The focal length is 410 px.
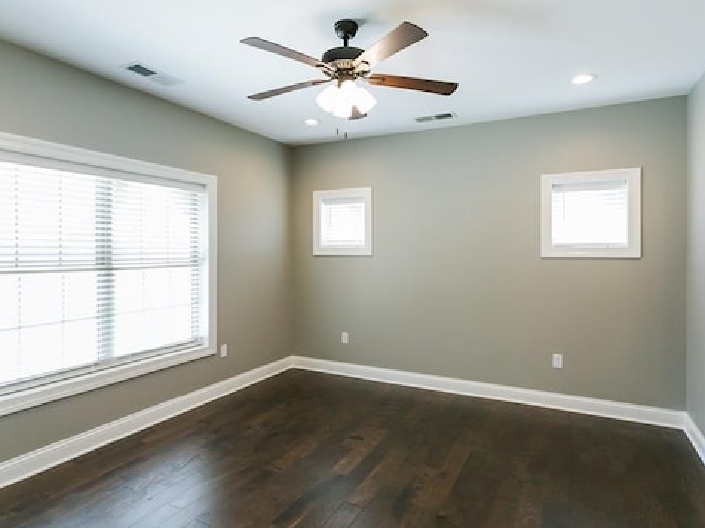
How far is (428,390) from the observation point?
177 inches

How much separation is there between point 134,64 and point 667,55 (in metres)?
3.69

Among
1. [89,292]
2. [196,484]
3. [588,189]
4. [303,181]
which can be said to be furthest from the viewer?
[303,181]

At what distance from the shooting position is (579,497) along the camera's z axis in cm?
257

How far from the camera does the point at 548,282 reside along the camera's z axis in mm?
3975

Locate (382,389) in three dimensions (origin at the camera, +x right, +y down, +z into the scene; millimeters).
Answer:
(327, 1351, 4539)

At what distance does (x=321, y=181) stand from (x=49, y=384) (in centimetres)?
336

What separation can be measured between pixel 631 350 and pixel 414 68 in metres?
3.07

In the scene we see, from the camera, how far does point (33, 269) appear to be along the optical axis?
2.82 meters

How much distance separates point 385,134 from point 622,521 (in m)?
3.92

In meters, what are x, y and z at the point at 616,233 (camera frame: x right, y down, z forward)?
(2.39, -0.28, 3.70)

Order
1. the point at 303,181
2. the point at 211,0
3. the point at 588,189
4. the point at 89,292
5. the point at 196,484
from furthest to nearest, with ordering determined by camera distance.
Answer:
the point at 303,181, the point at 588,189, the point at 89,292, the point at 196,484, the point at 211,0

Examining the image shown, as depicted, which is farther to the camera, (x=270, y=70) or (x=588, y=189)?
(x=588, y=189)

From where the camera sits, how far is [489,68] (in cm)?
295

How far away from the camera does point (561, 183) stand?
3.88 m

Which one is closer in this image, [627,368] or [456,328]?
[627,368]

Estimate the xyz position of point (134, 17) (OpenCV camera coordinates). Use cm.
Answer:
(-125, -142, 230)

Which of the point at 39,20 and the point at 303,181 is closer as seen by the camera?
the point at 39,20

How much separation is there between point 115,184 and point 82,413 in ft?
5.78

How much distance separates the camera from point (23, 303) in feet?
9.16

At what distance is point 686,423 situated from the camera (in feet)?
11.3

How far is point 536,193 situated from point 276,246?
2990 millimetres

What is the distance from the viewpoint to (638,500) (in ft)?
8.30
